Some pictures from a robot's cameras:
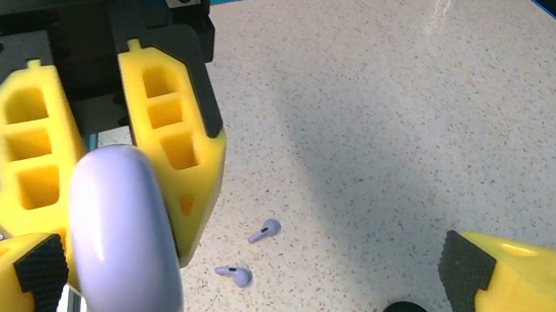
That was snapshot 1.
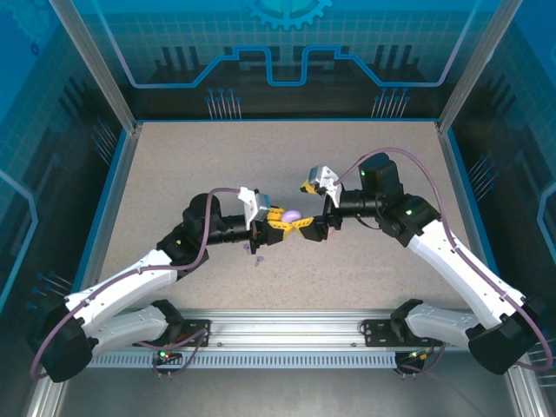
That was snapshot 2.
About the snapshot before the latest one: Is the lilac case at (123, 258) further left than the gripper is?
yes
